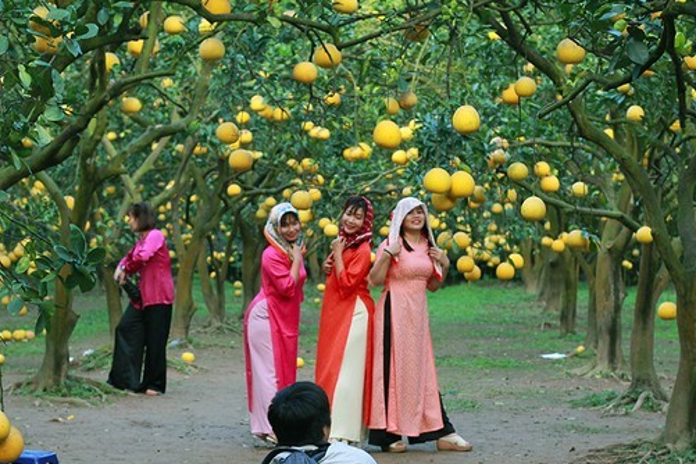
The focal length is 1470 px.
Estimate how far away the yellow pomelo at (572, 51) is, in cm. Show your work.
Edge pixels: (555, 51), (585, 51)
True size: about 15.4 cm
Size in pixels = 585 - 555 = 30 px
Distance = focal length * true size / size in pixels = 1470 * 15.4 / 30 = 754.6 cm
